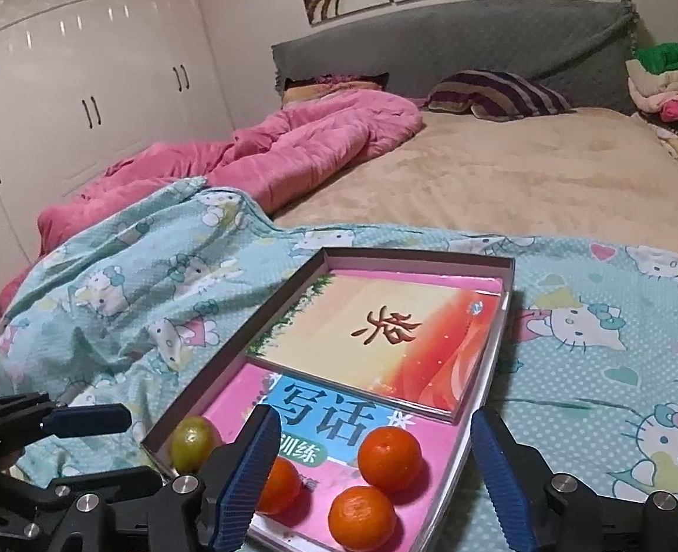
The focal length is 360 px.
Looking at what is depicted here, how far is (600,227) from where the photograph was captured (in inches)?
15.49

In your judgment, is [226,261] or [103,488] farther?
[226,261]

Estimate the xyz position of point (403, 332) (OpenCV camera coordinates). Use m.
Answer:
(0.055, 0.048, 0.302)

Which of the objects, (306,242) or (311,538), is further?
(306,242)

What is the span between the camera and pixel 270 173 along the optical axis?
70.2 centimetres

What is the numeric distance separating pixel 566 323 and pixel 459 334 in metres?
0.098

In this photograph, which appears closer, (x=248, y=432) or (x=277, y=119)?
(x=248, y=432)

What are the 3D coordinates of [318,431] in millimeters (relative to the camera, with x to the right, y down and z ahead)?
(-17, 113, 248)

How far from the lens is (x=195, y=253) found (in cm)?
53.5

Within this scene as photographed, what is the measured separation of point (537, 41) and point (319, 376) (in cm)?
191.8

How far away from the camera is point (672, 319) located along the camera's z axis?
0.735ft

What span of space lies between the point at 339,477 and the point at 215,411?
13.7 centimetres

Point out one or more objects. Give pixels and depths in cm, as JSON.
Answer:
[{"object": "cartoon-cat printed blanket", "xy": [649, 385], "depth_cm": 18.3}, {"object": "wide bed", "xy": [503, 179], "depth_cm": 60.7}, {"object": "striped pillow", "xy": [496, 93], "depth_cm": 117.6}, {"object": "crumpled pink quilt", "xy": [292, 149], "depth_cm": 83.3}, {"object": "grey padded headboard", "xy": [444, 41], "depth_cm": 159.8}]

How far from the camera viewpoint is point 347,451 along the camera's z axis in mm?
227

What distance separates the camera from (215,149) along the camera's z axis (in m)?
1.075

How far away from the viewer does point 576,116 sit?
1070 millimetres

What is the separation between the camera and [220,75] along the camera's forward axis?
102.68 inches

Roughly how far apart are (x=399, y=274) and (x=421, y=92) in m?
1.773
